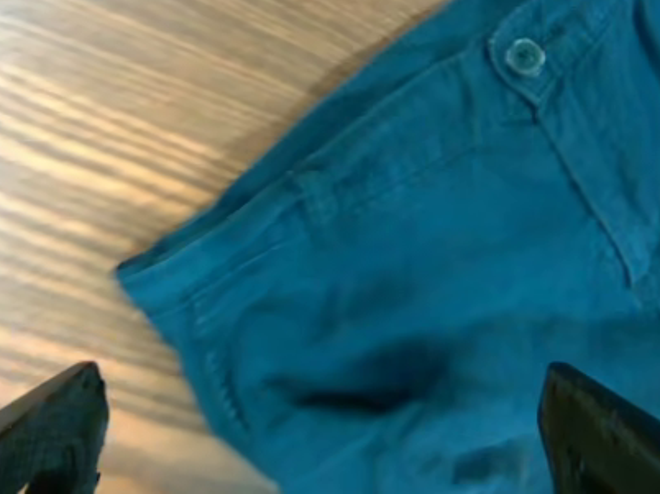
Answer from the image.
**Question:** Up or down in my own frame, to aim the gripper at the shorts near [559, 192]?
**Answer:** You'd move down.

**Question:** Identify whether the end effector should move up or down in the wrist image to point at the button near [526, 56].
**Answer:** Up, in the image.

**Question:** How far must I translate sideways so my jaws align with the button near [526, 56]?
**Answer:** It's 89 millimetres to the right.

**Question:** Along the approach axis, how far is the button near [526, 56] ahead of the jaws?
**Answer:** Around 170 millimetres forward.

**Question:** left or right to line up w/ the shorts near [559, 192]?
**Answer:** Going by the photo, right.

